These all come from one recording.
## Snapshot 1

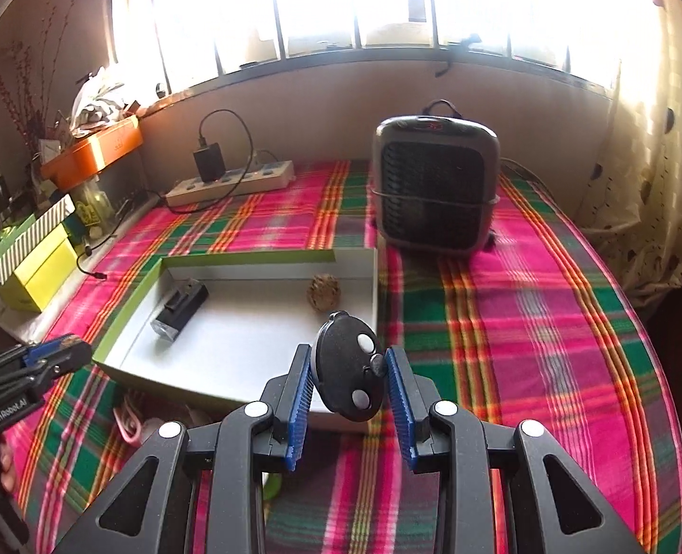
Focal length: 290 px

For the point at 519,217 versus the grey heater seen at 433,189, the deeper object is the point at 519,217.
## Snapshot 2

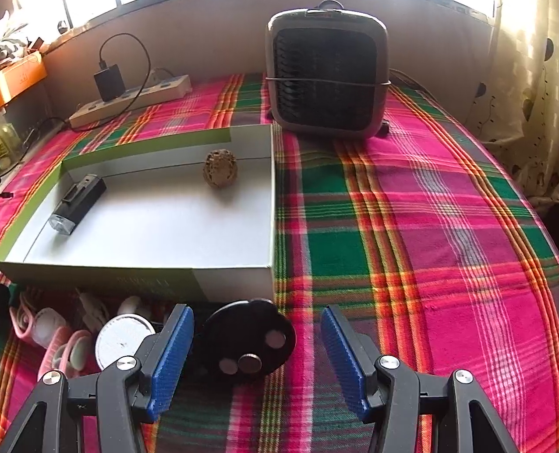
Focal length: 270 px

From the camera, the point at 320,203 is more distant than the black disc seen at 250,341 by 9.4 centimeters.
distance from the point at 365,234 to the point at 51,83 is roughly 73.8 centimeters
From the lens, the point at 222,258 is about 16.9 centimeters away.
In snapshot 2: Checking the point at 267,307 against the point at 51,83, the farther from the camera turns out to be the point at 51,83.
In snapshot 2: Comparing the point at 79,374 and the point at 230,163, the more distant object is the point at 230,163.
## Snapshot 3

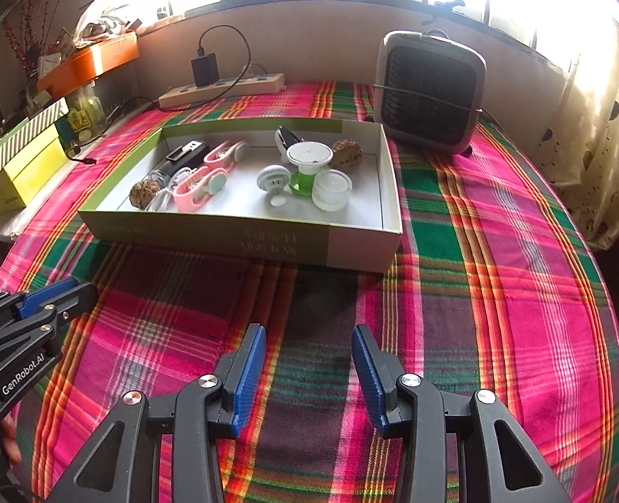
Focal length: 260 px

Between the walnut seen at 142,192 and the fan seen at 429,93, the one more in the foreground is the walnut.
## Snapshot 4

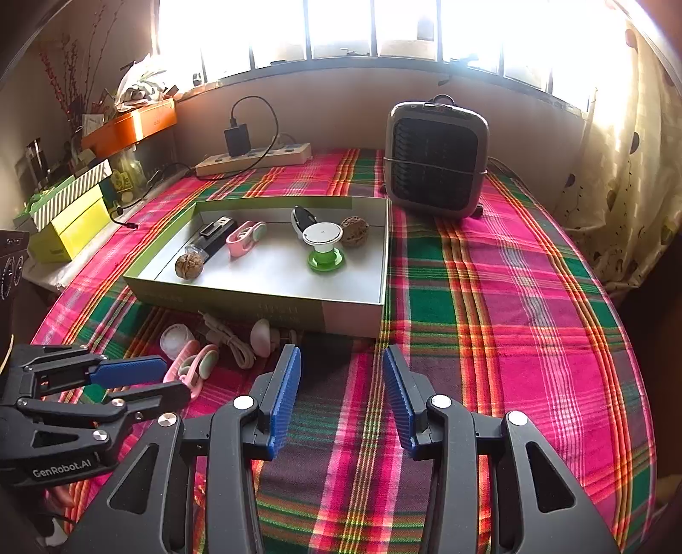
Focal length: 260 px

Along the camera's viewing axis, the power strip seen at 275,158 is 45.8 centimeters out.
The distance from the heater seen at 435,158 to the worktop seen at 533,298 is 17.6 centimeters.
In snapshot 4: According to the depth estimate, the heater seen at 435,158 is 24.7 centimeters from the camera.
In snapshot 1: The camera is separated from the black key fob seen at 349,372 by 10.8 centimeters.
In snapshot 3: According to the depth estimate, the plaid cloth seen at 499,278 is 15.1 centimeters from the camera.
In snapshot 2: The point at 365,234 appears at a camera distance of 18.0 centimeters.
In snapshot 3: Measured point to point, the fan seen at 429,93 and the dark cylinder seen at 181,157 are 25.2 centimeters apart.
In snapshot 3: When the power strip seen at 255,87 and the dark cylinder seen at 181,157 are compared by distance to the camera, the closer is the dark cylinder.
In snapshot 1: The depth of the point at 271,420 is 7.6 centimeters.
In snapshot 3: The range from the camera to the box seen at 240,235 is 14.5 centimeters.
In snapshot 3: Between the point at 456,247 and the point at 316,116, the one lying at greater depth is the point at 316,116.
